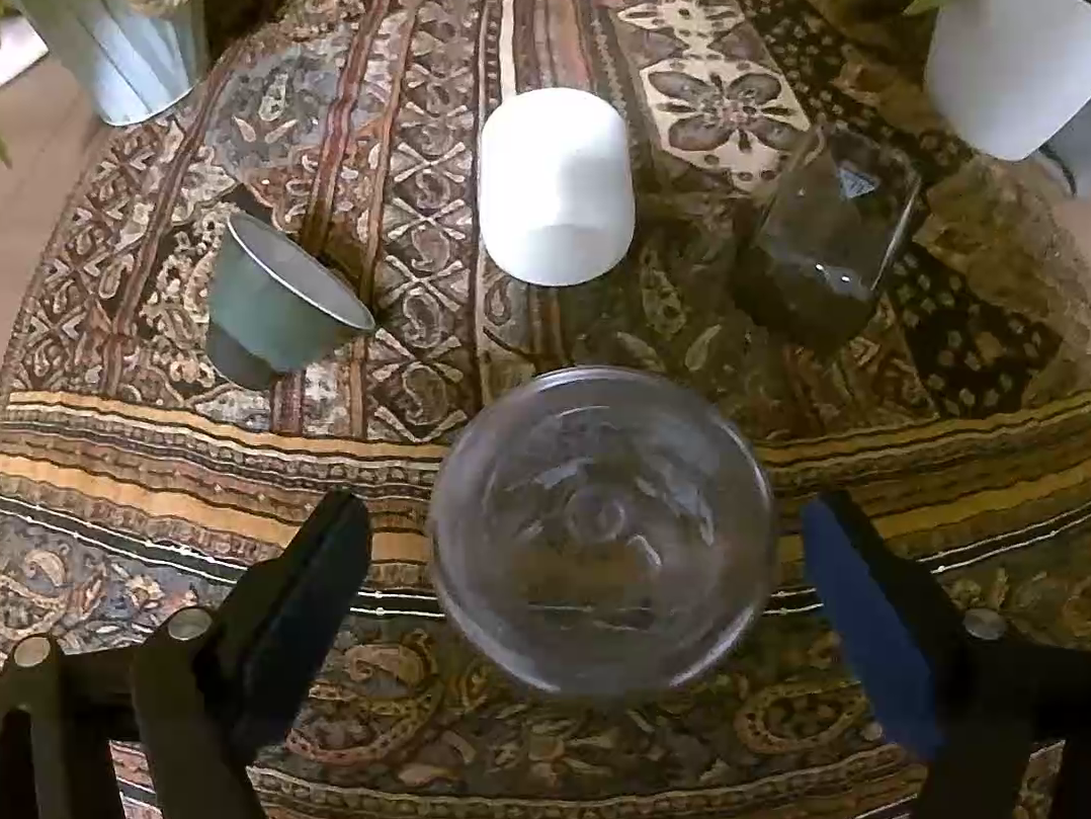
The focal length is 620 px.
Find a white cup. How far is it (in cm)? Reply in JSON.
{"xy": [556, 174], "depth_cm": 24.1}
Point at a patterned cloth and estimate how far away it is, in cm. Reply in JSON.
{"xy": [449, 814], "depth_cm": 16.1}
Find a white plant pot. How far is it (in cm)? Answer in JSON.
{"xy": [1023, 51], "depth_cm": 28.8}
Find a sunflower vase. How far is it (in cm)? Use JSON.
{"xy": [135, 65], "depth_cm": 29.4}
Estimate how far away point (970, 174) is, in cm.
35.0
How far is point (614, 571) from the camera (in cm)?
10.0
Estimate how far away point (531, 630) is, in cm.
9.4
